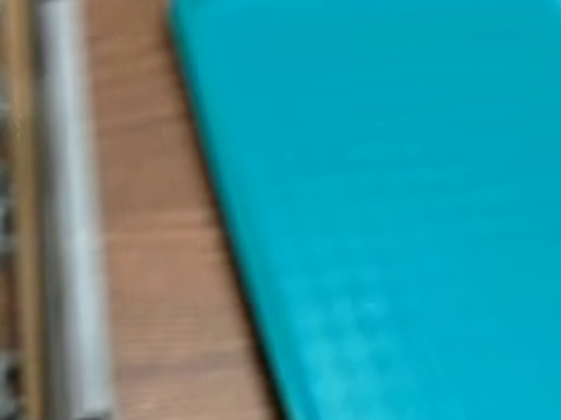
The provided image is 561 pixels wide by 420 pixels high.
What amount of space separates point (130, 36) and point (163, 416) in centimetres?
21.6

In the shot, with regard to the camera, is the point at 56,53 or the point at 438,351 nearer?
the point at 56,53

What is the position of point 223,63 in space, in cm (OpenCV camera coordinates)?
(-3.2, -7.9, 43.1)

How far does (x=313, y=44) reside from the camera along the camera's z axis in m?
0.46

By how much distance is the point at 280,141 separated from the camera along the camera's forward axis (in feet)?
1.34

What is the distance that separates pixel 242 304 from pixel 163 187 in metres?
0.07

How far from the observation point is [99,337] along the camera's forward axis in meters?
0.21

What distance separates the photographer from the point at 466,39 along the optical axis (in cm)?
49.7

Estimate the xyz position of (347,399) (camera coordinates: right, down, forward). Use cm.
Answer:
(2.8, 8.2, 33.4)

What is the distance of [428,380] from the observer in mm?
351

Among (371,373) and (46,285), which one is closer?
(46,285)

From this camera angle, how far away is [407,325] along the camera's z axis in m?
0.36

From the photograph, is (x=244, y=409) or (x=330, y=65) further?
(x=330, y=65)

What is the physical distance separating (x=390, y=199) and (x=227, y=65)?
11.5 centimetres

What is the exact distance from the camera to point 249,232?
1.173 feet

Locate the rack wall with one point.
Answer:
(60, 323)

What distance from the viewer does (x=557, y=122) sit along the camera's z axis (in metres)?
0.47

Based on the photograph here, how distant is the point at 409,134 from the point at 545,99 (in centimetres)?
10.3
